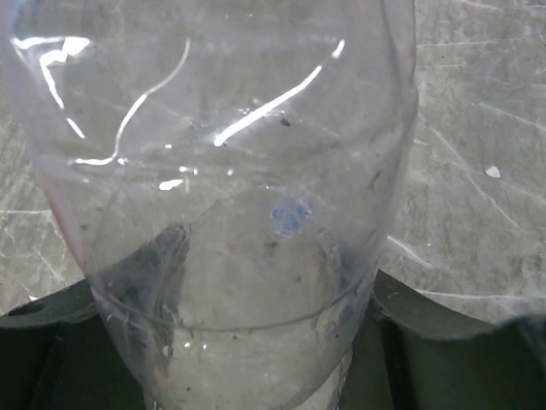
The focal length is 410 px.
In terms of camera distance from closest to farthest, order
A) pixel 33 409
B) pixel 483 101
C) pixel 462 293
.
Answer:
pixel 33 409
pixel 462 293
pixel 483 101

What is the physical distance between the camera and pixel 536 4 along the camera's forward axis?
319 millimetres

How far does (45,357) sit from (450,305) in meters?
0.249

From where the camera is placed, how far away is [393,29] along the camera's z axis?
1.151 ft

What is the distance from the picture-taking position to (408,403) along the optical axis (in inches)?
2.54

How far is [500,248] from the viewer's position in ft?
0.856

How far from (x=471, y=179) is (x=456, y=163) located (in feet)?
0.050

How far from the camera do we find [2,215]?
0.412 metres

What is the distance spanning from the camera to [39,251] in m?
0.378

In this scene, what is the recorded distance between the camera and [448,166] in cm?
29.1

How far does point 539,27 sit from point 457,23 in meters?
0.060

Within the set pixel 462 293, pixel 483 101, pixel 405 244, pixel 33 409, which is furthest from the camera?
pixel 483 101

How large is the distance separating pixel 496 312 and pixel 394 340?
222 mm

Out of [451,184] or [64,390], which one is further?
[451,184]

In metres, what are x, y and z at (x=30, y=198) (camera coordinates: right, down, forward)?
(-0.248, -0.006, 0.409)

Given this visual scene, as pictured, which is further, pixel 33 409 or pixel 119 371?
pixel 119 371

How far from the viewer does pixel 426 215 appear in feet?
0.927

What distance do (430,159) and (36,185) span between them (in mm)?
380

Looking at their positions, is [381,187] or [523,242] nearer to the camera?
[523,242]

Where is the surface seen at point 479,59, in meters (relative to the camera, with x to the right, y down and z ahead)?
(0.164, -0.116, 0.316)

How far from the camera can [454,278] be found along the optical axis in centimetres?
26.2

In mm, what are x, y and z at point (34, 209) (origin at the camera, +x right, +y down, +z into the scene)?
(-239, 4, 402)

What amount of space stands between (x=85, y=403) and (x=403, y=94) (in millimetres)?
316
